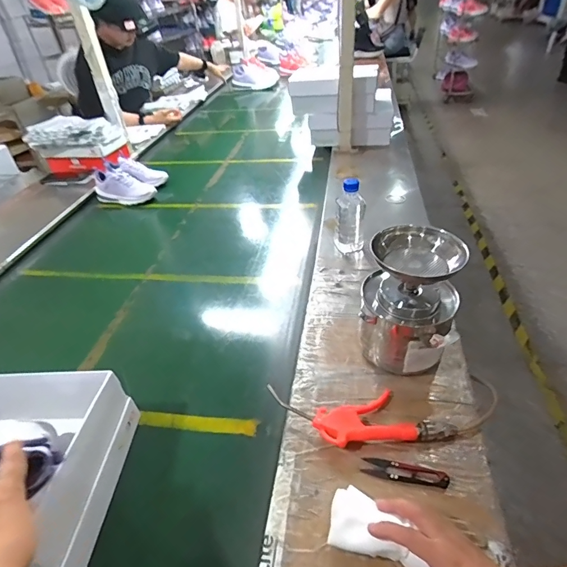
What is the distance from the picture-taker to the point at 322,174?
1.379 m

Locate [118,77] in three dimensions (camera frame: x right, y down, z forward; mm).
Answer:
(-818, -1021, 1883)

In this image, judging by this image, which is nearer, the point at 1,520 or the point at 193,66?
the point at 1,520

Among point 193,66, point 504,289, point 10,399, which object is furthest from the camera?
point 193,66

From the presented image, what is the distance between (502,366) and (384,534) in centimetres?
131.3

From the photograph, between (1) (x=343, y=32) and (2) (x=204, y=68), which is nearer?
(1) (x=343, y=32)

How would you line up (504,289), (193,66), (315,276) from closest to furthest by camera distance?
(315,276) < (504,289) < (193,66)

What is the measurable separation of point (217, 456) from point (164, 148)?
1.716 meters

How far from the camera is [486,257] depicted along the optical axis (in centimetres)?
211.8

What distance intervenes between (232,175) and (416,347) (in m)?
1.028

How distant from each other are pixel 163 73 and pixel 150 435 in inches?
94.52

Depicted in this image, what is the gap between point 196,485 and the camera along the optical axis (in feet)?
1.683

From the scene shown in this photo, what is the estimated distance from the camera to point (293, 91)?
1.431 meters

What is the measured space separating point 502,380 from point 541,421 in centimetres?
17.4

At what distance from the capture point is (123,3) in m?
1.642

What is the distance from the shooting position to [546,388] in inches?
55.98

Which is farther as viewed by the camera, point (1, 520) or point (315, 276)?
point (315, 276)

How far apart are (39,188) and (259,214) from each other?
0.905 metres

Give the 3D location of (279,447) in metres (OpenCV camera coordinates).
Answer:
(-0.006, 0.227, 0.526)

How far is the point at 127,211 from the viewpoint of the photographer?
1258 mm

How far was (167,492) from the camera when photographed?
0.506 metres

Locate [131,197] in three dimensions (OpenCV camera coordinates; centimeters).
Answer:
(-49.7, -28.1, 124.1)

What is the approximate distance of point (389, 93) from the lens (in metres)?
1.636
